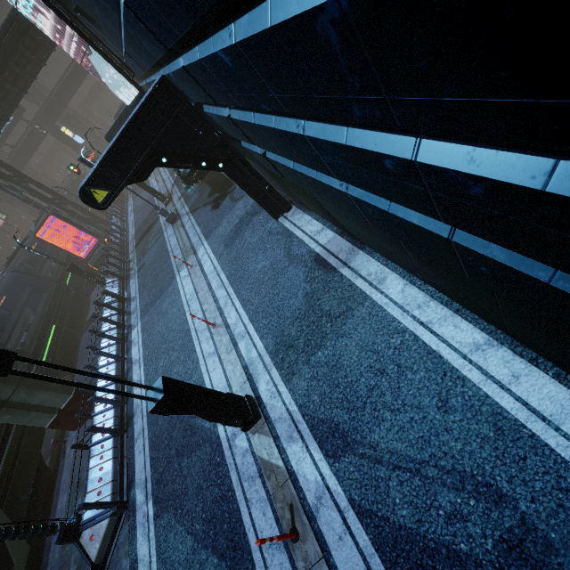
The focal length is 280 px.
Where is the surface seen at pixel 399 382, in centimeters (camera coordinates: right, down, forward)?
(202, 172, 504)

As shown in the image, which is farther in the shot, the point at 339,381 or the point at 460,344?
the point at 339,381

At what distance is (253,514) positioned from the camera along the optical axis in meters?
5.66

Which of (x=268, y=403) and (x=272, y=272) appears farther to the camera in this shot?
(x=272, y=272)

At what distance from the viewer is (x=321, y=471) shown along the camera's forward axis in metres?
5.19

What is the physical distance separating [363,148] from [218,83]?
8.62 ft

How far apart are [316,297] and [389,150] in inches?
211

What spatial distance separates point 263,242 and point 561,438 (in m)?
8.33

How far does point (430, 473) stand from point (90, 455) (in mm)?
10358

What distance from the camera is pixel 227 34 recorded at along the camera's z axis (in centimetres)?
243

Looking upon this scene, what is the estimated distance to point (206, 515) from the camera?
6348 millimetres

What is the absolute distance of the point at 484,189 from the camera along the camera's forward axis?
1533mm

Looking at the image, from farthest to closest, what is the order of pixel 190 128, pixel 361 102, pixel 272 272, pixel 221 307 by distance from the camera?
pixel 221 307 → pixel 272 272 → pixel 190 128 → pixel 361 102

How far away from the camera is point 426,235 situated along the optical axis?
274 cm

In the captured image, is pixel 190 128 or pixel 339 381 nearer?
pixel 339 381

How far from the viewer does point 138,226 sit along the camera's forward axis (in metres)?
22.3

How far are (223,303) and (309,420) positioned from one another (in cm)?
525

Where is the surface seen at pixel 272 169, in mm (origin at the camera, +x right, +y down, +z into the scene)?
(-288, -2572, 6355)

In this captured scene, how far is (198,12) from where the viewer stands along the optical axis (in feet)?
7.77

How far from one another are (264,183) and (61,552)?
13514 millimetres

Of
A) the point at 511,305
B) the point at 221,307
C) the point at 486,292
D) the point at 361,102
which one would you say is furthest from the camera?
the point at 221,307

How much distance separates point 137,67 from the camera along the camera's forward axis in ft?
30.8

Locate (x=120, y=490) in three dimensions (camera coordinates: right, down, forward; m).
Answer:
(-4.89, 6.11, 8.48)
